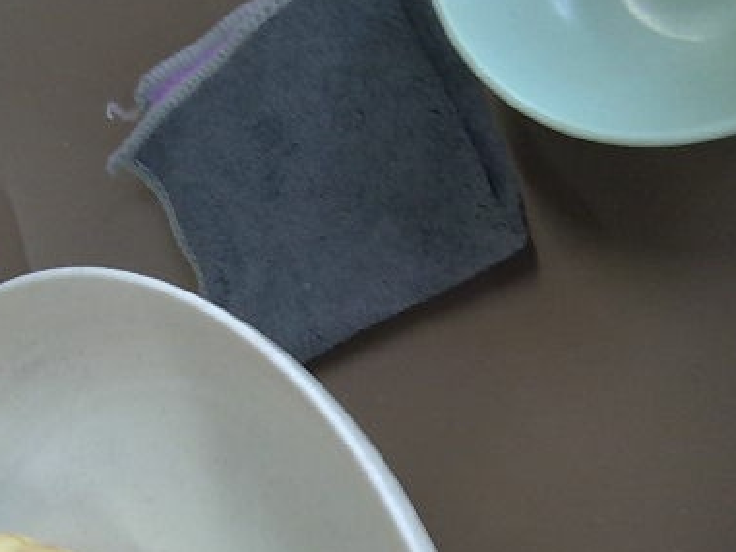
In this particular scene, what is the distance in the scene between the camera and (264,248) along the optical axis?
0.332m

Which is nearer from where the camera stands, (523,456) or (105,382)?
(105,382)

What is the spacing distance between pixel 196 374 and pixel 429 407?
0.406ft

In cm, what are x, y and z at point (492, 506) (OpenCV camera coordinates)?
(4.0, 7.3, 27.9)

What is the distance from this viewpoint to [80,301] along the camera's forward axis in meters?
0.193

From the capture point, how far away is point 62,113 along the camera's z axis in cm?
39.4

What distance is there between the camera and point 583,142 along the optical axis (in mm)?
277

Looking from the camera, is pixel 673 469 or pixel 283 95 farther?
pixel 283 95

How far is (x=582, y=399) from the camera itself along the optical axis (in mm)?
267

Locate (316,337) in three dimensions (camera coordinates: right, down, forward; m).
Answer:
(-0.018, 0.022, 0.316)

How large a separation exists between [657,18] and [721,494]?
0.141m

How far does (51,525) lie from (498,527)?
0.441ft

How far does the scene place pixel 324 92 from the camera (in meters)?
0.323

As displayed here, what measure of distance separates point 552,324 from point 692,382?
0.147 feet

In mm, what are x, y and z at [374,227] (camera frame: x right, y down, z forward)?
(2, -17, 310)

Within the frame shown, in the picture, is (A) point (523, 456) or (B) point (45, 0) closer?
(A) point (523, 456)

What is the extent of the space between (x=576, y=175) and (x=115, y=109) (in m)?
0.199

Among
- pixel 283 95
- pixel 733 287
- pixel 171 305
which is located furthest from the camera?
pixel 283 95

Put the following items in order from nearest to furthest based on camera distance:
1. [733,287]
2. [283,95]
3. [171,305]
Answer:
[171,305] → [733,287] → [283,95]

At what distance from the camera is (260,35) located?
337mm

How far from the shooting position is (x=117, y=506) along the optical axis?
206 mm

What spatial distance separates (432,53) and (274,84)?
6.4cm

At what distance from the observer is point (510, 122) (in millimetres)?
289
